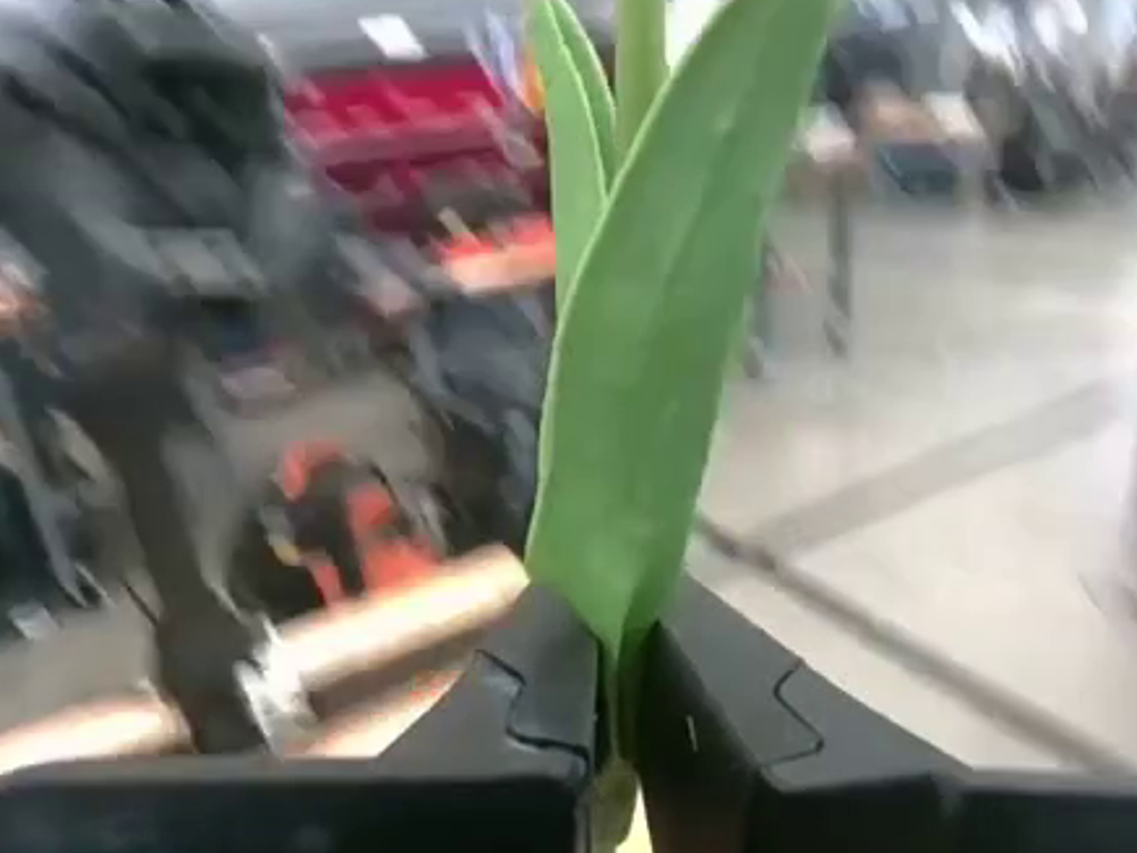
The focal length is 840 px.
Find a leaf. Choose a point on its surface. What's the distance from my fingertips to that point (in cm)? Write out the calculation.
Where the fingertips would meet: pixel (619, 580), depth ≈ 10.9 cm
Leaf: pixel (671, 262), depth ≈ 7.8 cm
Forward = object depth − fingertip depth = 7.8 − 10.9 = -3.1 cm
Right of the fingertips ≈ 0.2 cm
Down from the fingertips ≈ -3.5 cm
Straight-line distance = √(forward² + right² + down²) = √((-3.1)² + 0.2² + (-3.5)²) = 4.7 cm
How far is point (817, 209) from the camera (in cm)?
461.3
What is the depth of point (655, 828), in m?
0.085
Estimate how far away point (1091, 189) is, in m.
5.661
